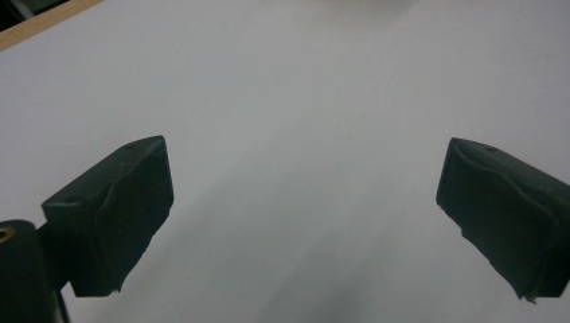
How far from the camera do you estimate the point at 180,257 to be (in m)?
0.15

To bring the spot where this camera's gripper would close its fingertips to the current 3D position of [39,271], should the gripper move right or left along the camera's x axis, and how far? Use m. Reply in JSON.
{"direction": "left", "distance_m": 0.048}

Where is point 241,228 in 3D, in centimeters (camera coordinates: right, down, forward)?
(-2.4, 3.6, 16.0)

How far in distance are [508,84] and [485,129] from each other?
0.170ft

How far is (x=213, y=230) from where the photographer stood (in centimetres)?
16.0

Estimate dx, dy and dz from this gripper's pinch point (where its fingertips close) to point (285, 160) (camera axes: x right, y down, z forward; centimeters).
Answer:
(-0.4, 0.4, 7.5)

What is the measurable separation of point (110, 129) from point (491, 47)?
0.30 metres

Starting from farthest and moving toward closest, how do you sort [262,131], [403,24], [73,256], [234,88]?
[403,24]
[234,88]
[262,131]
[73,256]

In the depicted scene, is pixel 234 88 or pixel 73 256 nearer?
pixel 73 256

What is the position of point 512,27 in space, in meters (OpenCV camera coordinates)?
(0.192, -0.113, 0.245)

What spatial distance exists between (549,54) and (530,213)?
0.24 meters

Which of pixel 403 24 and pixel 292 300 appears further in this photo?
pixel 403 24

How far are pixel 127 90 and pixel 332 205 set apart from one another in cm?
19.1

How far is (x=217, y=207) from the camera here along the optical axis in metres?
0.17

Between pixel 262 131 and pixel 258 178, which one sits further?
pixel 262 131

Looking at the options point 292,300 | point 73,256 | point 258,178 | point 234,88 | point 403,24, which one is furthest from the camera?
point 403,24

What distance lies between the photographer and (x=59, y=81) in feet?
0.83

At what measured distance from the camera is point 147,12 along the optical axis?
0.31 m

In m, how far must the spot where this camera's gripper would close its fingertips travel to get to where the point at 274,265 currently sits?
0.07

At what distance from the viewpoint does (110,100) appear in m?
0.23

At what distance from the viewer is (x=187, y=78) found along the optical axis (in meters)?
0.24

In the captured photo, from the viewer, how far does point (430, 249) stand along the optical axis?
0.14m

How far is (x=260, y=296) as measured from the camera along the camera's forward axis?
0.14m

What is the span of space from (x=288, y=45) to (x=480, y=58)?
154 mm

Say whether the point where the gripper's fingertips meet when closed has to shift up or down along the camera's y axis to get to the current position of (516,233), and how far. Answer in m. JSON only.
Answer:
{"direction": "down", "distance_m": 0.020}

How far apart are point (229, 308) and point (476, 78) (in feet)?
0.73

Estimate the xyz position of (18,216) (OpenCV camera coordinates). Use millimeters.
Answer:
(-161, 33, 175)
